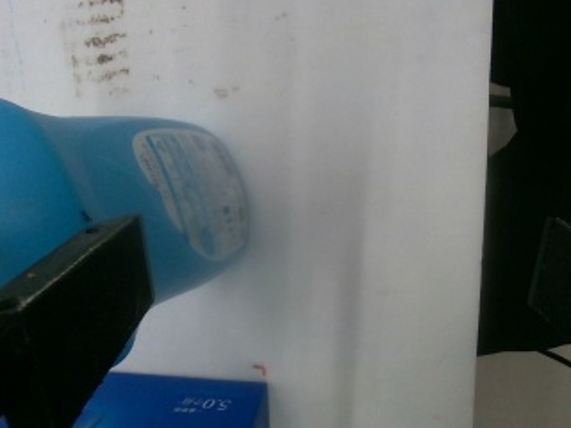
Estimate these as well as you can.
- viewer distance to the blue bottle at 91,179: 9.8 cm
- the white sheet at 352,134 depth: 23.8 cm
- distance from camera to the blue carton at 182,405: 24.8 cm
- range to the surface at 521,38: 31.3 cm
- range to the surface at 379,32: 22.7 cm
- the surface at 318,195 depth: 24.7 cm
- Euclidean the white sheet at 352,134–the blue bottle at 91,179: 17.1 cm
